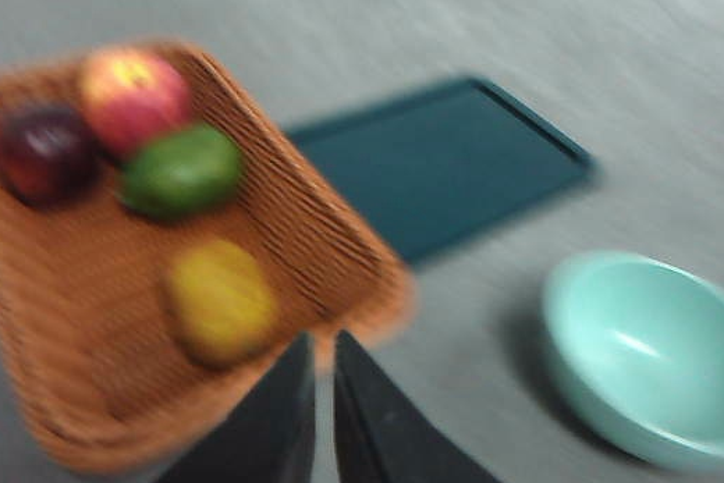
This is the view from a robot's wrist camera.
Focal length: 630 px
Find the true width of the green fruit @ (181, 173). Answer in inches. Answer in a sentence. Width-wise, the green fruit @ (181, 173) comes in at 2.1 in.
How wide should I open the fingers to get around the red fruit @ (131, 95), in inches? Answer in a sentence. The red fruit @ (131, 95) is approximately 2.7 in in width.
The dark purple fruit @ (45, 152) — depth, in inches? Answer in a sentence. In camera coordinates, the dark purple fruit @ (45, 152) has a depth of 15.4 in.
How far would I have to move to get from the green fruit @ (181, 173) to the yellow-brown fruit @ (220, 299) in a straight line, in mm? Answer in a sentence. The distance separating the green fruit @ (181, 173) and the yellow-brown fruit @ (220, 299) is roughly 103 mm.
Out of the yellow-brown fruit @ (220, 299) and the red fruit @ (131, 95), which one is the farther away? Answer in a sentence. From the camera's viewpoint, the farther of the yellow-brown fruit @ (220, 299) and the red fruit @ (131, 95) is the red fruit.
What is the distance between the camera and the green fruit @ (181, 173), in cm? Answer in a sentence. The estimated depth of the green fruit @ (181, 173) from the camera is 39.5 cm.
